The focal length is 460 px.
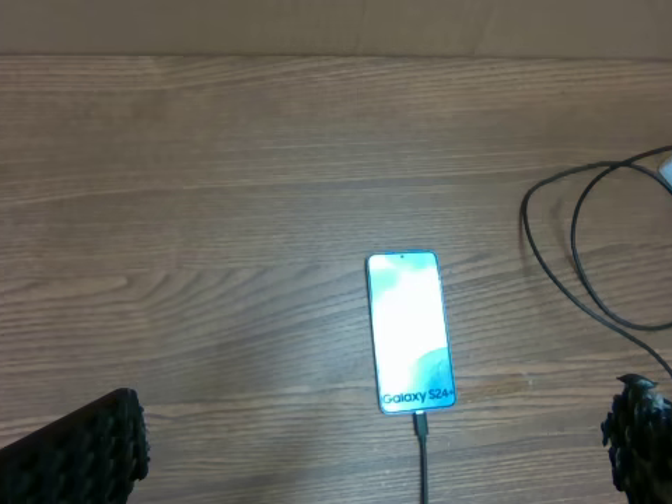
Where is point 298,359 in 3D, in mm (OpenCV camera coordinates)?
(-35, 103, 442)

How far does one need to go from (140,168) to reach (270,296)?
0.19m

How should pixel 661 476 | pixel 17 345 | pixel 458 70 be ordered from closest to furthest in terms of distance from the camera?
pixel 661 476 < pixel 17 345 < pixel 458 70

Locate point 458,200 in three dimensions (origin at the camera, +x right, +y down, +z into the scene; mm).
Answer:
(138, -57, 504)

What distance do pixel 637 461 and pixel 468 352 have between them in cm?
38.7

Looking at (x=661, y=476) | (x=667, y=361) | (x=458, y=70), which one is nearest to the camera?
(x=661, y=476)

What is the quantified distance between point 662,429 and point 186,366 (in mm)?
413

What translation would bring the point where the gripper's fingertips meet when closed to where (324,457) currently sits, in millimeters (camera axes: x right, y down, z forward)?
(-16, 155, 324)

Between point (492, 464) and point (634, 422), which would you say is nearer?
point (634, 422)

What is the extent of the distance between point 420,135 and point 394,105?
0.156 ft

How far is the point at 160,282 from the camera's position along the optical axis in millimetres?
452

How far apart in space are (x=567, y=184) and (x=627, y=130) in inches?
4.88

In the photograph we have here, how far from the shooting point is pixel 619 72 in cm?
57.8

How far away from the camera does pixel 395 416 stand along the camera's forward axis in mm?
435

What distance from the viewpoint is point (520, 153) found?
1.736 feet

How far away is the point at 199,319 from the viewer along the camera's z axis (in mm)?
445

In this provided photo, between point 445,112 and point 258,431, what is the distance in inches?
15.93

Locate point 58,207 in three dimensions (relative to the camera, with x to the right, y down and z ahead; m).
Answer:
(-0.274, -0.044, 0.464)

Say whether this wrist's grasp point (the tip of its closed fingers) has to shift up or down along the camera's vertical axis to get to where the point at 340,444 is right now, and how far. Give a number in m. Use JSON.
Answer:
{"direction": "down", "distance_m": 0.146}

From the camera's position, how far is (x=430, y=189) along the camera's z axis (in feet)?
1.66

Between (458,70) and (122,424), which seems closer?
(122,424)

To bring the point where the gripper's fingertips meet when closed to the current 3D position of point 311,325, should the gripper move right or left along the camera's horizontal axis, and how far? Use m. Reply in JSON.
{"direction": "left", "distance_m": 0.029}

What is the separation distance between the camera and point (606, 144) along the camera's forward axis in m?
0.54

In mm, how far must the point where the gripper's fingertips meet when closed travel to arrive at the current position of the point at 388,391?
356

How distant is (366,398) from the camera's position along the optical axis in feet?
1.43

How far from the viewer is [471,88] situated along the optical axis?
54.9 centimetres

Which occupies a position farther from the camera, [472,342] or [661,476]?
[472,342]
